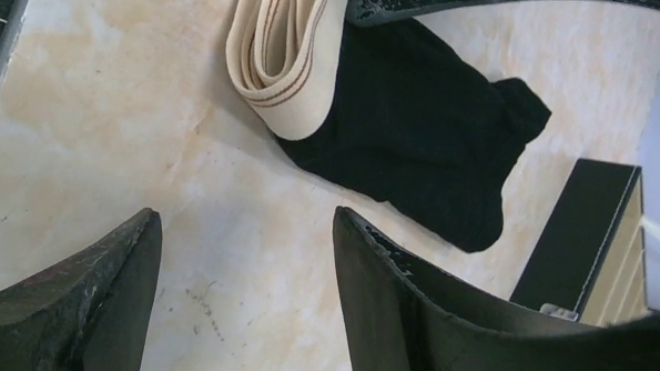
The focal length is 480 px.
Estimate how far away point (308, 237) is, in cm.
21.5
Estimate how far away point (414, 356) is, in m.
0.076
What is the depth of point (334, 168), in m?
0.209
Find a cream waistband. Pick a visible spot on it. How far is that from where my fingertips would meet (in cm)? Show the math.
Where the fingertips would meet: at (247, 220), depth ≈ 14.9 cm
Cream waistband: at (284, 39), depth ≈ 16.4 cm
Forward = object depth − fingertip depth = 16.4 − 14.9 = 1.5 cm
Right of the fingertips ≈ 1.2 cm
Down from the fingertips ≈ -6.0 cm
Total distance = √(forward² + right² + down²) = √(1.5² + 1.2² + (-6.0)²) = 6.3 cm
